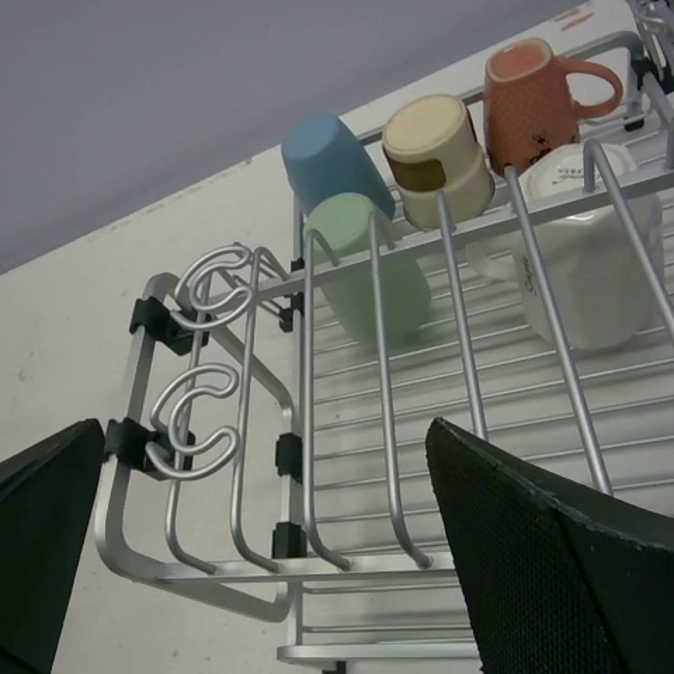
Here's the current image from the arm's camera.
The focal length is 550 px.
If the gripper's fingertips can go 600 mm, is the white cup at [598, 284] close enough to reach in a straight line? Answer yes or no. yes
With respect to the pale green cup at [340, 218], is the salmon-pink cup at [532, 115] on the right or the left as seen in the photo? right
The handle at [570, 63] doesn't move. Which direction in the frame, up or down, does the pale green cup at [340, 218] have to travel to reach it? up
In image coordinates, must the white cup at [598, 284] move up or down to reach the salmon-pink cup at [532, 115]? up
The pale green cup at [340, 218]: which way does the handle have to move to get there, right or left? left
Would the fingertips overshoot the handle if the gripper advanced 700 mm? Answer yes or no. yes
